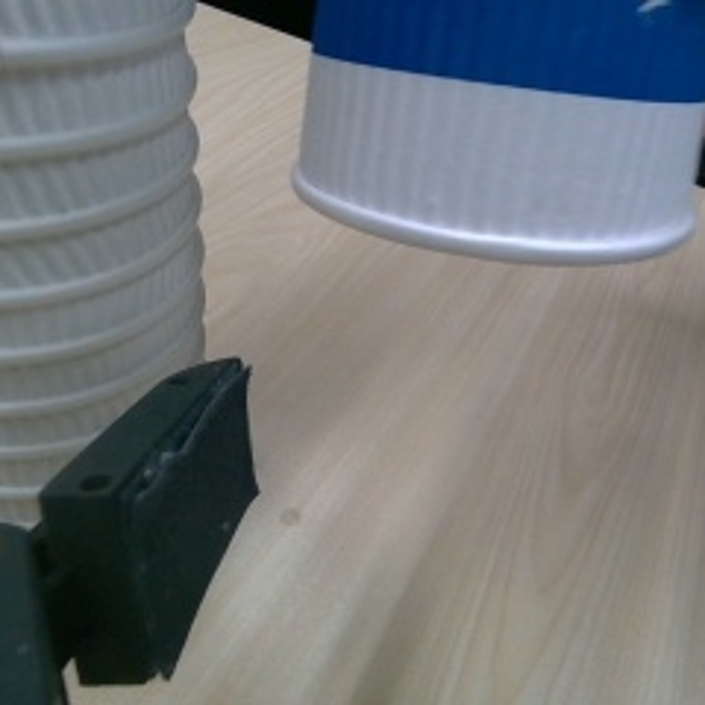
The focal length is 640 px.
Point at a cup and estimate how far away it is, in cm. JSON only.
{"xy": [503, 113], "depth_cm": 9.6}
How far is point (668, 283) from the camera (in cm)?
36.2
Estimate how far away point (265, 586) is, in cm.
18.3
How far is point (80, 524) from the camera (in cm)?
6.3
